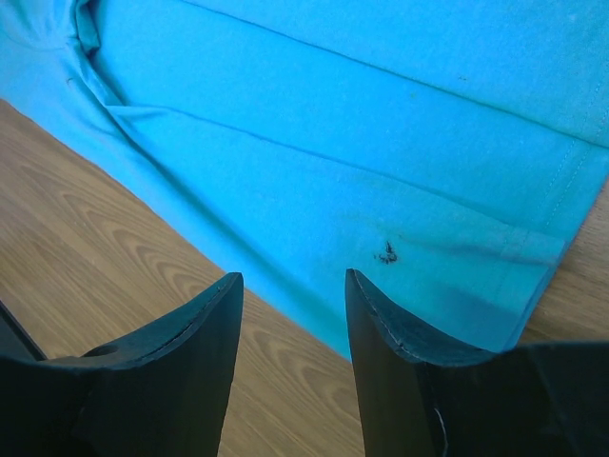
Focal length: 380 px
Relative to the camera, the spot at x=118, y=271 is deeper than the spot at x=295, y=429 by 93 mm.
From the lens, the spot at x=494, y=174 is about 169 mm away.
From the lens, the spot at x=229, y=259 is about 258 mm away.
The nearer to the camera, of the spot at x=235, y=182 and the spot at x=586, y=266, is the spot at x=586, y=266.
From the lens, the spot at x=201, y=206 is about 268 mm away.
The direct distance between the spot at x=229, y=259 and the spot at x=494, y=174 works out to 170 mm.
